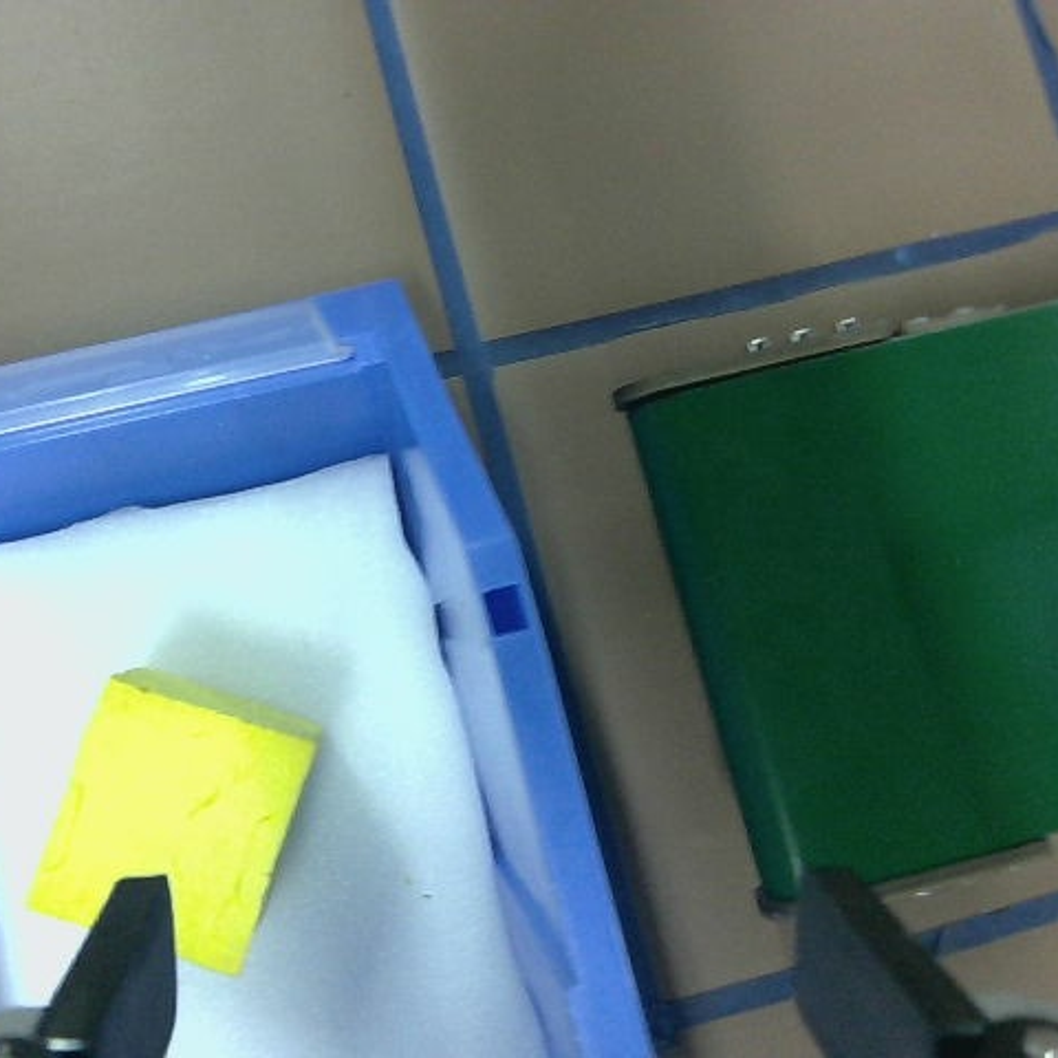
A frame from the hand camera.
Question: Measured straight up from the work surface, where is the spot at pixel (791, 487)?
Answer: approximately 7.0 centimetres

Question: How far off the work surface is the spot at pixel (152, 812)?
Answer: approximately 9.3 centimetres

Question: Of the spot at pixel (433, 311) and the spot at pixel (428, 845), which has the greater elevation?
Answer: the spot at pixel (428, 845)

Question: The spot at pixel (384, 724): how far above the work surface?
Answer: approximately 3.1 centimetres

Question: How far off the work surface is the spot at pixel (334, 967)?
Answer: approximately 3.1 centimetres

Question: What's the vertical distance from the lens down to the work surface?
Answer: approximately 35.7 centimetres

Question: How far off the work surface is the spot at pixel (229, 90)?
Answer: approximately 0.0 centimetres

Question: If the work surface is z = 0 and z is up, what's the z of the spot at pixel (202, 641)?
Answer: approximately 3.0 centimetres

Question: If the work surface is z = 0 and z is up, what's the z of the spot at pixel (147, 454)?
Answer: approximately 5.0 centimetres

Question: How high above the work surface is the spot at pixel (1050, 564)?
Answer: approximately 7.0 centimetres

